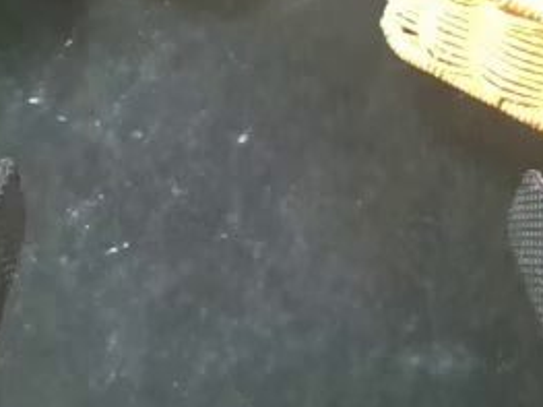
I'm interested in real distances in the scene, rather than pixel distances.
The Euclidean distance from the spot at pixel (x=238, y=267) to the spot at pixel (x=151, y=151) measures 7.3 cm.
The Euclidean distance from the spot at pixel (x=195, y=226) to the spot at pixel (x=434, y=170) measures 10.2 cm.
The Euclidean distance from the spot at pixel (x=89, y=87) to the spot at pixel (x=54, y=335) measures 12.6 cm.
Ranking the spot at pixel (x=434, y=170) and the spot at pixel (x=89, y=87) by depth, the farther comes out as the spot at pixel (x=89, y=87).
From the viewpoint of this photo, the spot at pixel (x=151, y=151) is 30.9 cm away.
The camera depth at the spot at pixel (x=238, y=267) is 27.7 cm.
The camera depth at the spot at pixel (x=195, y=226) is 28.8 cm.
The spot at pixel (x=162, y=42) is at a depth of 33.5 cm.
